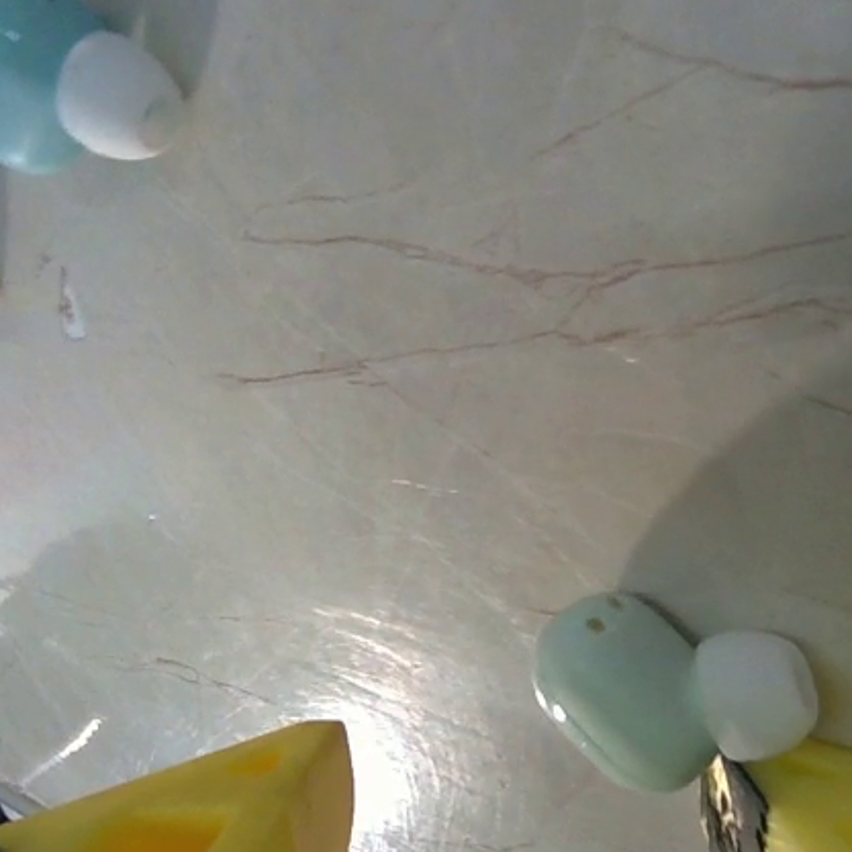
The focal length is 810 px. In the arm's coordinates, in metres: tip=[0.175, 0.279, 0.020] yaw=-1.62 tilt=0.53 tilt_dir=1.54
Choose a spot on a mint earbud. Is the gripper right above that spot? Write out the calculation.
Mint earbud: pixel (630, 687)
Going straight down, the gripper lands at: (568, 706)
Gap right in the image ≈ 0.011 m
Gap up in the image ≈ 0.016 m
Image right, in the arm's axes = (cos(yaw), sin(yaw)) = (cos(-1.62), sin(-1.62)) = (-0.049, -0.999)
Image up, in the arm's axes = (-sin(yaw), cos(yaw)) = (0.999, -0.049)
Move = gap right × image right + gap up × image up = 0.011 × (-0.049, -0.999) + 0.016 × (0.999, -0.049) = (0.015, -0.012) m
Target = tip + move = (0.175, 0.279) + (0.015, -0.012) = (0.190, 0.267) m
Distance to move = √(0.015² + (-0.012)²) = 0.019 m
Lined up (within 0.02 m)? 0.019 < 0.02, so yes
